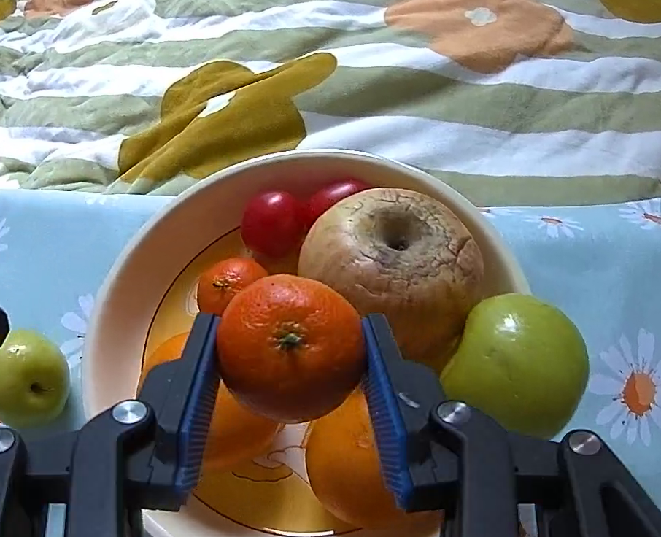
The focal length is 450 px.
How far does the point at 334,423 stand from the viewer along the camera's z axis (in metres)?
0.15

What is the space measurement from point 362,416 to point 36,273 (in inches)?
9.08

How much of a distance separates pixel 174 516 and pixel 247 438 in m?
0.05

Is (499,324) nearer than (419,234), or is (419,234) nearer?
(499,324)

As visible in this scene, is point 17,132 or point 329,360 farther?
point 17,132

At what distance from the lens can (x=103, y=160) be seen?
54.2 centimetres

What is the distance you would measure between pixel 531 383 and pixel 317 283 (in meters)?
0.07

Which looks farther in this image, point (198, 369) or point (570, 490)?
point (198, 369)

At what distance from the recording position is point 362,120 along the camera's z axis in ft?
1.65

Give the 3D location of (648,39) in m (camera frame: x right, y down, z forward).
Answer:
(0.519, -0.335, 0.508)

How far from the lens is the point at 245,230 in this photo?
0.22m

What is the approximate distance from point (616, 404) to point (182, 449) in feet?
0.67

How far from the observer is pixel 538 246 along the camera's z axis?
0.23 metres

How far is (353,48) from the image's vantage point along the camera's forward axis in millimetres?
547

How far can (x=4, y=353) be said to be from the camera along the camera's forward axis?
6.84 inches

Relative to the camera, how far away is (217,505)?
0.18 meters

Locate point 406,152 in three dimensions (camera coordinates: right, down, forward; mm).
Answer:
(86, -127, 484)

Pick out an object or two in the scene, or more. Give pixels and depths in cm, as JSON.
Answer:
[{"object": "cream bowl", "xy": [119, 292], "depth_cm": 20.3}, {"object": "bed", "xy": [286, 66], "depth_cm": 56.3}, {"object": "wrinkled yellowish apple", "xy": [393, 255], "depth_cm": 15.6}, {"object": "mandarin", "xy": [293, 348], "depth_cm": 10.2}]
